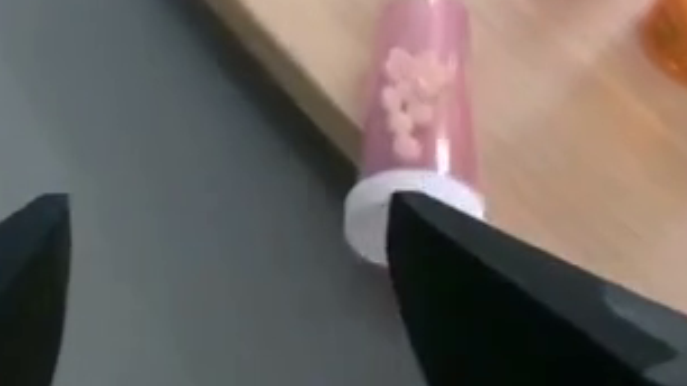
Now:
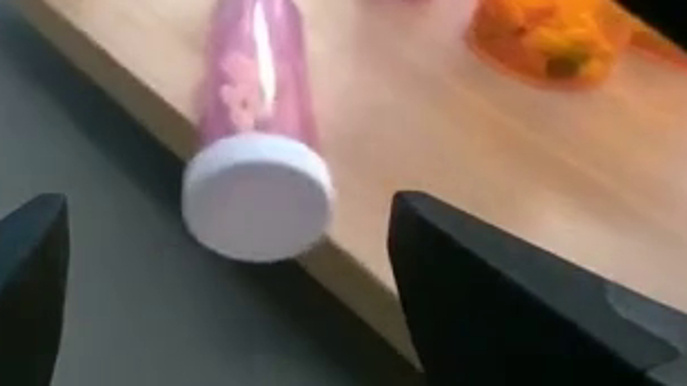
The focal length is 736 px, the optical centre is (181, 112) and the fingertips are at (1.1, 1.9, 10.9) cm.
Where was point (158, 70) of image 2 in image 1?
[323, 62]
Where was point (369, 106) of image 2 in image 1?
[527, 110]
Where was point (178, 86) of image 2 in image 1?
[341, 80]
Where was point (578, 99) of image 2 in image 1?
out of view
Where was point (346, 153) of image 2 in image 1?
[499, 163]
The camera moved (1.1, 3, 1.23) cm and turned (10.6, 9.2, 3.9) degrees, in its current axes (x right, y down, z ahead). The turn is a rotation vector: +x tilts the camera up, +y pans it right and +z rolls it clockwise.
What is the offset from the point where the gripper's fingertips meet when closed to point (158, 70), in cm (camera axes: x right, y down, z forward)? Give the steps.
In image 1: (323, 62)
Lens distortion: small
With the camera's turn undone = (323, 62) rotated by (-10.6, -9.2, -3.9) degrees = (204, 193)
Disparity in y = 193 - 70 = 123 px
Pixels from centre = 193 - 112 = 81 px
Depth = (focal length * move down - pixels from centre * move ahead) / disparity = (736 * 3 - 81 * 1.23) / 123 = (2208 - 99.63) / 123 = 2108.37 / 123 = 17.1 cm
Right of the camera = (x - centre x) * depth / focal length = (158 - 181) * 17.1 / 736 = -0.5 cm
Down from the camera = (y - centre y) * depth / focal length = (70 - 112) * 17.1 / 736 = -1.0 cm
From the fingertips = (right, down, depth) - fingertips = (-0.5, -1.0, 17.1) - (1.1, 1.9, 10.9) = (-1.6, -2.9, 6.2) cm
Between the fingers? no
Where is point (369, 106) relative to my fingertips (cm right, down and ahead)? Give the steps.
In image 1: (527, 110)
Lens distortion: small
With the camera's turn undone = (527, 110) rotated by (-10.6, -9.2, -3.9) degrees = (399, 225)
Disparity in y = 225 - 106 = 119 px
Pixels from centre = 225 - 112 = 113 px
Depth = (focal length * move down - pixels from centre * move ahead) / disparity = (736 * 3 - 113 * 1.23) / 119 = (2208 - 138.99) / 119 = 2069.01 / 119 = 17.4 cm
Right of the camera = (x - centre x) * depth / focal length = (369 - 181) * 17.4 / 736 = 4.4 cm
Down from the camera = (y - centre y) * depth / focal length = (106 - 112) * 17.4 / 736 = -0.1 cm
From the fingertips = (right, down, depth) - fingertips = (4.4, -0.1, 17.4) - (1.1, 1.9, 10.9) = (3.3, -2.0, 6.5) cm
Between the fingers? no
